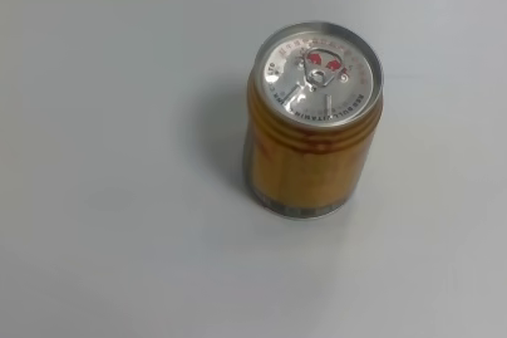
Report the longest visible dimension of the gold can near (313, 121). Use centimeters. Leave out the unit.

10.3

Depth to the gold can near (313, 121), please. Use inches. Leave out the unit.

13.2

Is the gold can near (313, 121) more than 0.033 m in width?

Yes

